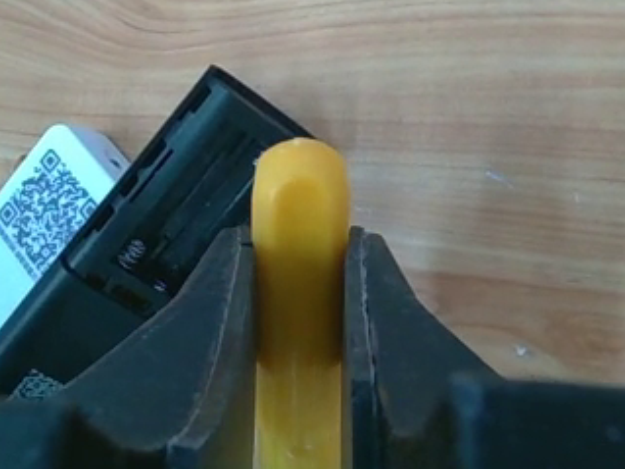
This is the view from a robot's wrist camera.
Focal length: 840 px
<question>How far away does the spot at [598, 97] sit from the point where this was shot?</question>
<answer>About 19.1 cm from the camera.</answer>
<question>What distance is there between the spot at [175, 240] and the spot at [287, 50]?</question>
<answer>About 5.9 cm apart.</answer>
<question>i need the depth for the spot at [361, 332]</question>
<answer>Estimated at 9.9 cm.</answer>
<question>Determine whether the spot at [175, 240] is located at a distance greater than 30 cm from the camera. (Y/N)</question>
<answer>N</answer>
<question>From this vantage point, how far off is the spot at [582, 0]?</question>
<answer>The camera is 19.3 cm from the spot at [582, 0].</answer>
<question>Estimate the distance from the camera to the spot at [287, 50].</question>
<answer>Estimated at 22.2 cm.</answer>
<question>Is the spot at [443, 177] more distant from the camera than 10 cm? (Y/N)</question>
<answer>Y</answer>
